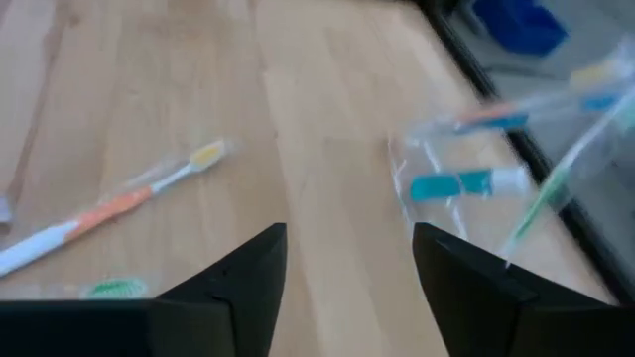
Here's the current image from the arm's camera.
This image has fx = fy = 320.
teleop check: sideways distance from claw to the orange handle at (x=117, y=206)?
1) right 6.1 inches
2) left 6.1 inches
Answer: 2)
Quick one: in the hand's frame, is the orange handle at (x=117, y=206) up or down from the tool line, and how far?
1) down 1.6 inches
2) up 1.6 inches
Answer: 1)
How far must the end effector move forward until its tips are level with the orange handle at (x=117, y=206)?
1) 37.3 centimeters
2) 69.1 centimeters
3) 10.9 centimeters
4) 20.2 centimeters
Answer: 3)
